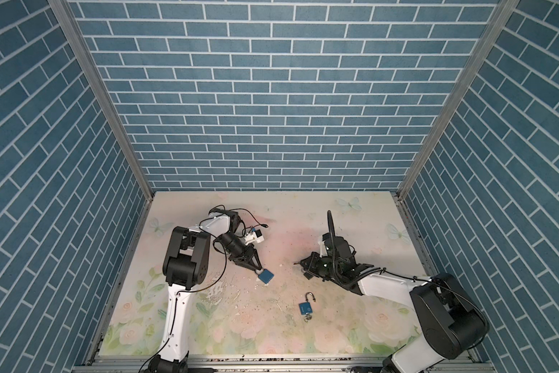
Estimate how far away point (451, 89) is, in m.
0.905
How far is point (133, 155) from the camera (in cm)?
108.2
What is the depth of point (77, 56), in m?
0.791
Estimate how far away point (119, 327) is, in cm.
85.8
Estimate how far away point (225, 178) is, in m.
1.207
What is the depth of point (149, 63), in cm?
83.7
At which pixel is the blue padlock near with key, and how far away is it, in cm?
(305, 308), 88.3 cm
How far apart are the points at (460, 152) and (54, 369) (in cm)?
139.9
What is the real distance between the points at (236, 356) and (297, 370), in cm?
18.9
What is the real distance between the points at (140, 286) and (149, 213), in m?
0.349
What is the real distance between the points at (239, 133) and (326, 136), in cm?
33.8
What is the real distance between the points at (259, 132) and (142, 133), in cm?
45.5
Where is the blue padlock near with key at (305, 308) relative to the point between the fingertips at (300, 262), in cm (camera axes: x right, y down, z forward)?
0.9, 14.5, -5.2
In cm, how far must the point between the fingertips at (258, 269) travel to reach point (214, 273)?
16.2
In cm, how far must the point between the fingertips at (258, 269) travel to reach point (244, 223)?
17.3
